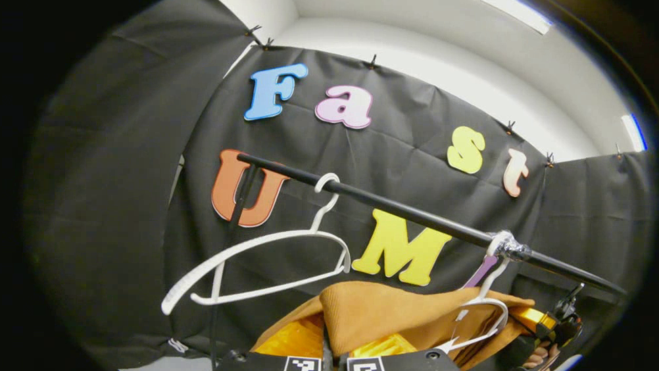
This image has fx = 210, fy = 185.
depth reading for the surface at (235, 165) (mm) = 722
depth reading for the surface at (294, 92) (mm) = 765
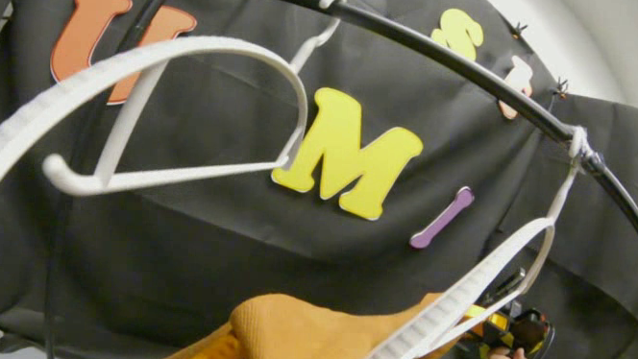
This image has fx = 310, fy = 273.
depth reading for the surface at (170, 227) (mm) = 631
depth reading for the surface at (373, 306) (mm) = 884
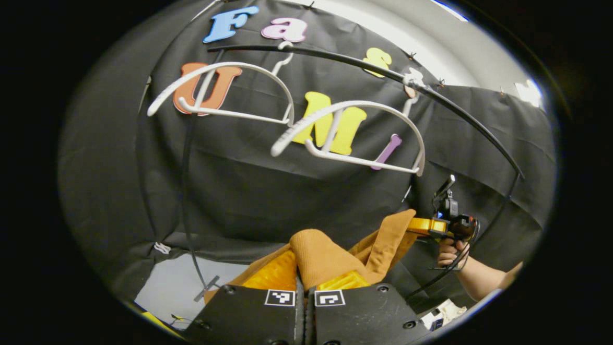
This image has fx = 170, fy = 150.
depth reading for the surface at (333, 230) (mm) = 1004
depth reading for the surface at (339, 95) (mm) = 700
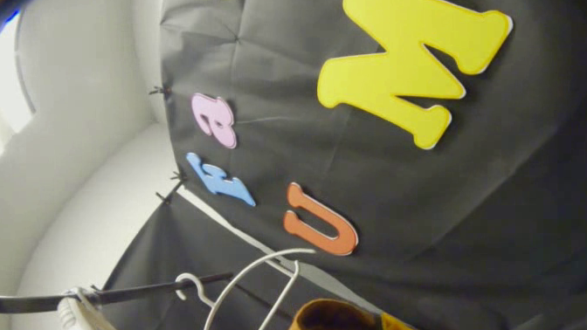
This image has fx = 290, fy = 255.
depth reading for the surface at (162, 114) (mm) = 2188
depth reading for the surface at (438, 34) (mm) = 371
